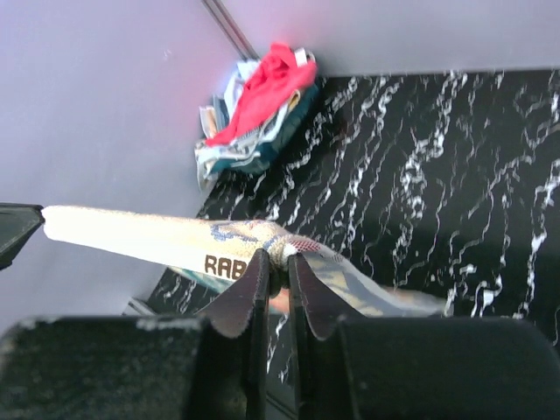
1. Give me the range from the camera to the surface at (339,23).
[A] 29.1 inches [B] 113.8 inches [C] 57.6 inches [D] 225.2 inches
A
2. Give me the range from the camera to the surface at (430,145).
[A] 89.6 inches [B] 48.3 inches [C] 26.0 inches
C
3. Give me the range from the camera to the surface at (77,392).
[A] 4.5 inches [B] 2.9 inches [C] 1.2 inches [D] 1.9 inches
C
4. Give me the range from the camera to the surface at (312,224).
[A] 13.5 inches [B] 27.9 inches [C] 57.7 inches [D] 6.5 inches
B
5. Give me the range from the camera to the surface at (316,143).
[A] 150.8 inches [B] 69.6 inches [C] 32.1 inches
C
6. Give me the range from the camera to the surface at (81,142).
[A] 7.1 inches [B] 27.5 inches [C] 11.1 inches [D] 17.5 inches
B
